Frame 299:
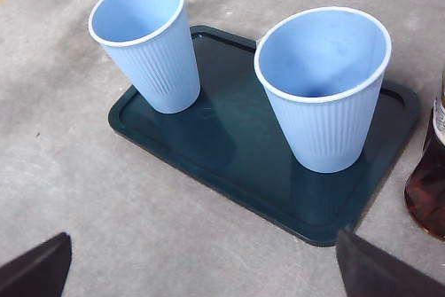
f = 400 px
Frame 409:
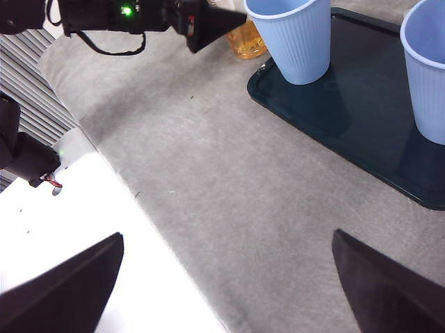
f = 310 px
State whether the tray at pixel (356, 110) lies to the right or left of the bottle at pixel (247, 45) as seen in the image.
Right
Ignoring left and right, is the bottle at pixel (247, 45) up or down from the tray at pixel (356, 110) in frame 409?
Up
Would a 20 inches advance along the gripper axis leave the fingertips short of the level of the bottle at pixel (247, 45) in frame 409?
No
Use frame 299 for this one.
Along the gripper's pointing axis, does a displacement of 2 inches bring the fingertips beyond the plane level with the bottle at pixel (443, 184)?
No
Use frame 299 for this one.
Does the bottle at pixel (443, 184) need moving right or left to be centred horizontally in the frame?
Left
